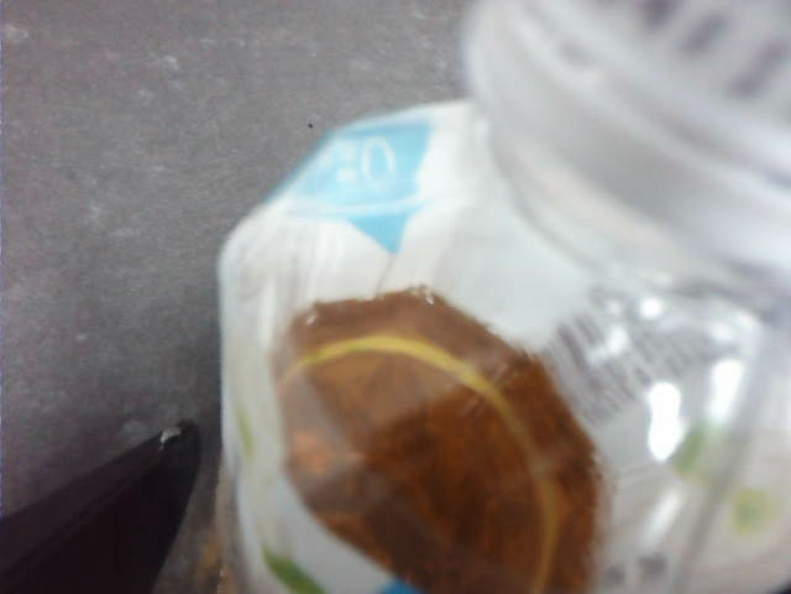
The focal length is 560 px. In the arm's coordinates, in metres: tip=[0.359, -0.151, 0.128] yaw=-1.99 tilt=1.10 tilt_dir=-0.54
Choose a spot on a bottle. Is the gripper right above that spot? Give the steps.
Bottle: pixel (410, 321)
Spot straight below the gripper: (341, 578)
Error right in the image ≈ 0.020 m
Error up in the image ≈ 0.099 m
Image right, in the arm's axes = (cos(yaw), sin(yaw)) = (cos(-1.99), sin(-1.99)) = (-0.407, -0.913)
Image up, in the arm's axes = (-sin(yaw), cos(yaw)) = (0.913, -0.407)
Move = error right · image right + error up · image up = 0.020 · (-0.407, -0.913) + 0.099 · (0.913, -0.407) = (0.082, -0.059) m
Target = tip + move = (0.359, -0.151) + (0.082, -0.059) = (0.441, -0.210) m
Length of the move = √(0.082² + (-0.059)²) = 0.101 m
Lined up (within 0.02 m)? 0.101 ≥ 0.02, so no
